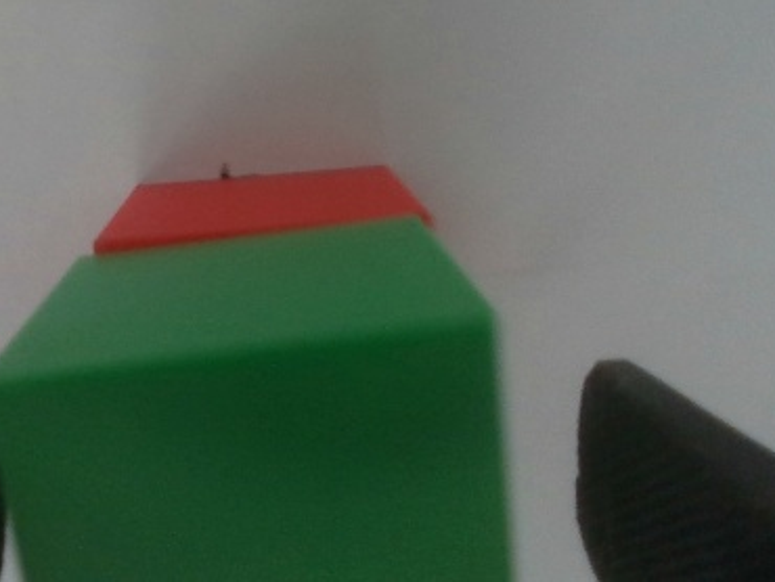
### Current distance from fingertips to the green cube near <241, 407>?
~2 cm.

